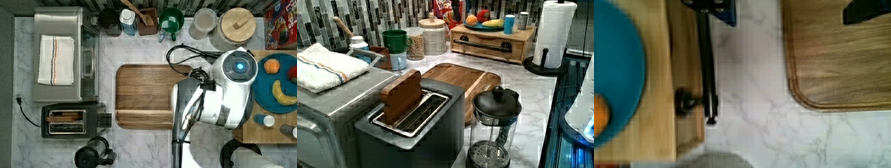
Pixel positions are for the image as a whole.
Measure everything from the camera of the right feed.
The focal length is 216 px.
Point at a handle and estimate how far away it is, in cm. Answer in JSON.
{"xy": [707, 70], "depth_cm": 34.1}
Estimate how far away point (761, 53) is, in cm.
42.2
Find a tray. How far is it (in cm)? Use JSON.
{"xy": [839, 59], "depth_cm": 38.6}
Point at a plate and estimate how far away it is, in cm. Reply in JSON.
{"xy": [615, 70], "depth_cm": 32.2}
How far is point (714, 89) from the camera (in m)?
0.343
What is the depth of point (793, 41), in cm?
40.1
